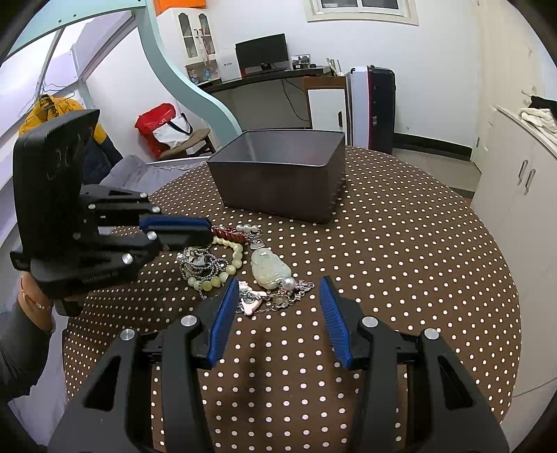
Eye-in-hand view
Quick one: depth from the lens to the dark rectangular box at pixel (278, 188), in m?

I'd estimate 0.212m.

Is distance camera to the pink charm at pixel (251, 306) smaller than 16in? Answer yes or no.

Yes

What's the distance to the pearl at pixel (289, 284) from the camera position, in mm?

Somewhere near 165mm.

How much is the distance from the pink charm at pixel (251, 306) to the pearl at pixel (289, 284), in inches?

~1.4in

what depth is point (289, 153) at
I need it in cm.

I'd say 27.9cm.

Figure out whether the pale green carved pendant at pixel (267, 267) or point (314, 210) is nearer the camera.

Closer: the pale green carved pendant at pixel (267, 267)

